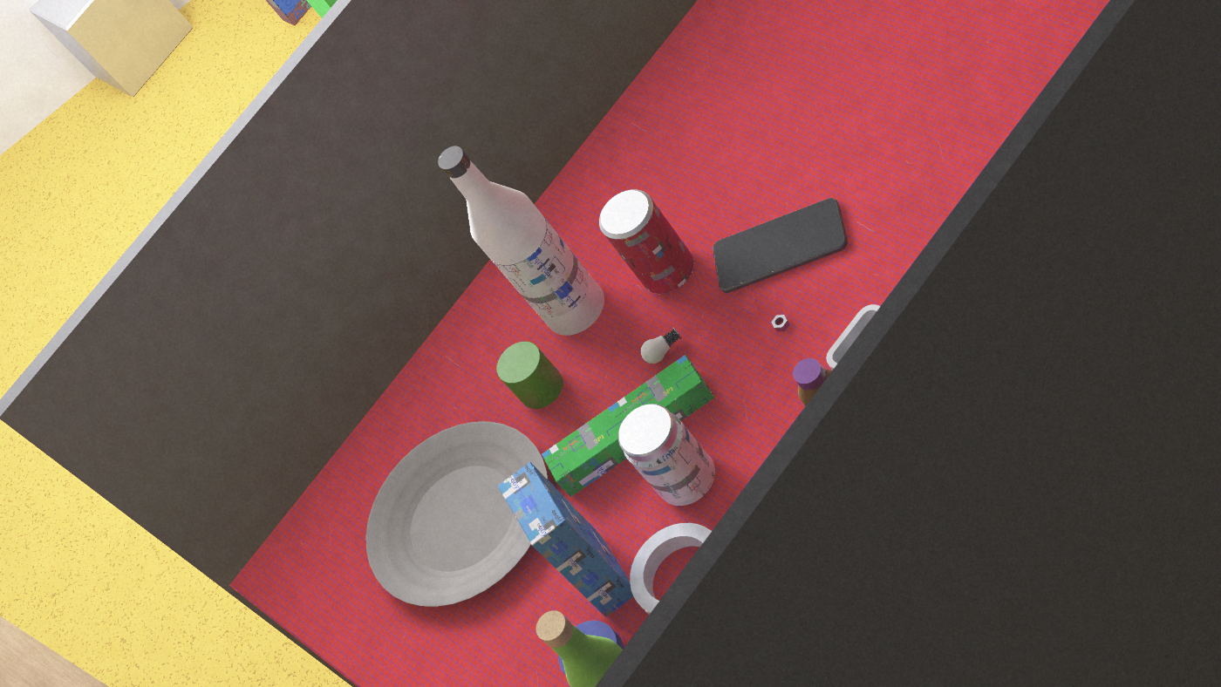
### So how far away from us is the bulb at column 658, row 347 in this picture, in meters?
about 2.33 m

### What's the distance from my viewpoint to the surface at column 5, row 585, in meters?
about 3.71 m

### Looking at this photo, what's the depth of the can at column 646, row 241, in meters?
about 2.32 m

